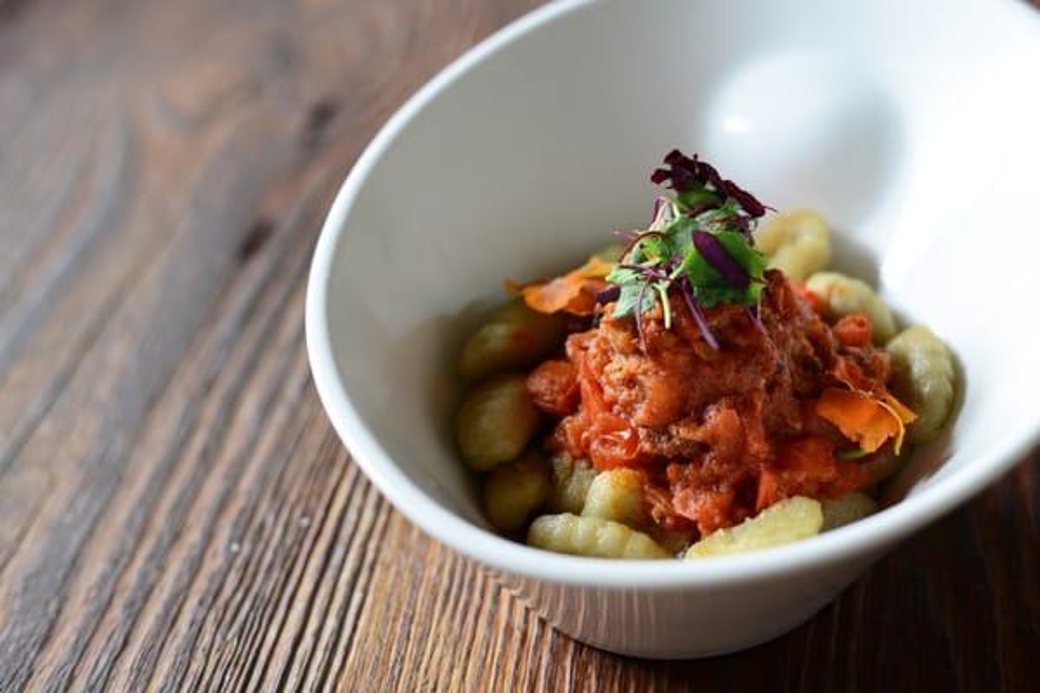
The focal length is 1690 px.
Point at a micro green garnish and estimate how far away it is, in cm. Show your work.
Pixel: (692, 248)
Edges: (642, 338), (727, 181)
Size in the image = sqrt((727 - 642)**2 + (338 - 181)**2) = 179 px
Actual size ~ 4.0 cm
Distance from the camera = focal length * actual size / size in the image = 1690 * 4.0 / 179 = 37.8 cm
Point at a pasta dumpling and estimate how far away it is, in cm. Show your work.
Pixel: (591, 537)
Edges: (531, 529), (669, 555)
Size in the image = sqrt((669 - 531)**2 + (555 - 529)**2) = 140 px
Actual size ~ 3.0 cm
Distance from the camera = focal length * actual size / size in the image = 1690 * 3.0 / 140 = 36.2 cm
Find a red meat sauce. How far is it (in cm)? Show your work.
Pixel: (711, 406)
Edges: (541, 409), (888, 378)
Size in the image = sqrt((888 - 541)**2 + (409 - 378)**2) = 348 px
Actual size ~ 7.9 cm
Distance from the camera = focal length * actual size / size in the image = 1690 * 7.9 / 348 = 38.4 cm
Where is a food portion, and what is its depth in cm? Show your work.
Pixel: (695, 387)
Edges: (456, 428), (942, 345)
Size in the image = sqrt((942 - 456)**2 + (428 - 345)**2) = 493 px
Actual size ~ 11.2 cm
Distance from the camera = focal length * actual size / size in the image = 1690 * 11.2 / 493 = 38.4 cm
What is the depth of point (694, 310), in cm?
37.2
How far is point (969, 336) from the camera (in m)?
0.399
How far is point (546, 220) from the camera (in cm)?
46.1
